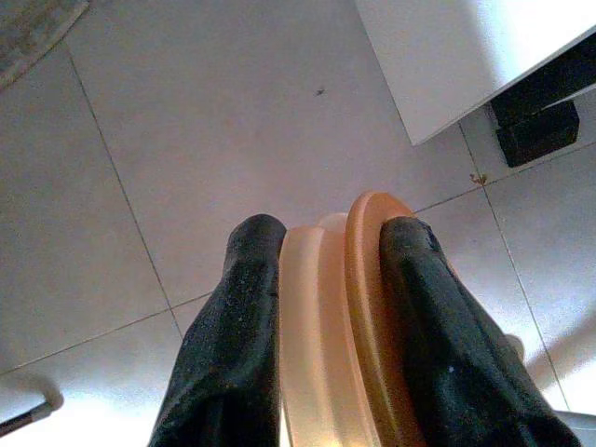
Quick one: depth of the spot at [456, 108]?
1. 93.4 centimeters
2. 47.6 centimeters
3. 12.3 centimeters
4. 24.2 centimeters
2
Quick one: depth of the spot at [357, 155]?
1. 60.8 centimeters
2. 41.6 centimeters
1
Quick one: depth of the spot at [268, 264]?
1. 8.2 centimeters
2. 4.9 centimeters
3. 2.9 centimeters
1
